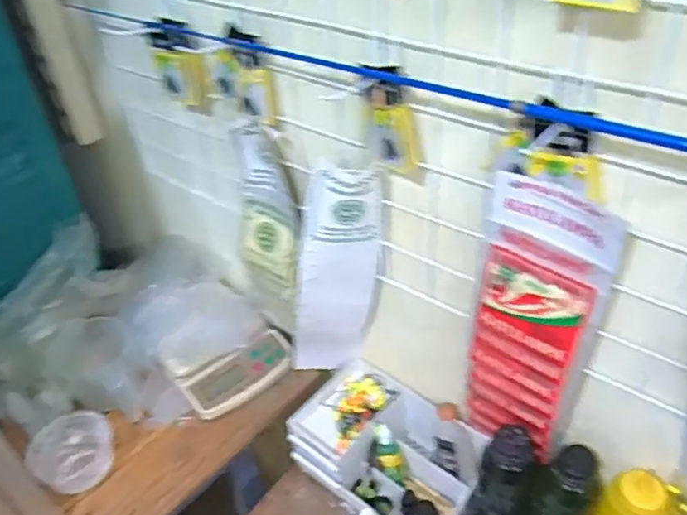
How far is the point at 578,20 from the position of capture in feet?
1.422

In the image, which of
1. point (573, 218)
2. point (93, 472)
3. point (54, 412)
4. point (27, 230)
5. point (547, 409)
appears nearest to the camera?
point (573, 218)

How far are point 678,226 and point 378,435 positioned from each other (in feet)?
1.550

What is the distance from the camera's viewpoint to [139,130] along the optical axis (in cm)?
87.1

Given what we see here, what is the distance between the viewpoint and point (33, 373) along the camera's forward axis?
0.825 metres

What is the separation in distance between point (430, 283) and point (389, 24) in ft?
0.904

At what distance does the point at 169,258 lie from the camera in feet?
3.192

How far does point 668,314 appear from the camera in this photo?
52.5 cm

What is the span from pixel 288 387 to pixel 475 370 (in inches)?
11.94

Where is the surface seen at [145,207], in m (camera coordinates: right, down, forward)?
(-0.334, -0.084, 1.036)

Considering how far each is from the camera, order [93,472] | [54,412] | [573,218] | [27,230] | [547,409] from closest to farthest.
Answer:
[573,218] → [547,409] → [93,472] → [54,412] → [27,230]

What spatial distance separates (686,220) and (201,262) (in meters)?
0.697

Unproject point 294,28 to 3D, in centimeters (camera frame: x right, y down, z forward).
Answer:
(-4.8, -22.5, 60.6)

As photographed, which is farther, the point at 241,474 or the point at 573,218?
the point at 241,474

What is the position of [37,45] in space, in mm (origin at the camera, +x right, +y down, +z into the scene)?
(-417, -290, 839)

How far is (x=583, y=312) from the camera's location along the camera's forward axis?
53.7cm

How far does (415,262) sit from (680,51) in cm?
33.7

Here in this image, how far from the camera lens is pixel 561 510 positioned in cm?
67.9

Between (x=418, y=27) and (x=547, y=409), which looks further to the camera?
(x=547, y=409)

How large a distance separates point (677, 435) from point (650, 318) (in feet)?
0.422

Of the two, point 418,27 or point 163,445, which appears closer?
point 418,27

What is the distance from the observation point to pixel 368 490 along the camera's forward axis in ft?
2.662

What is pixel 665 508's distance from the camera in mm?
597
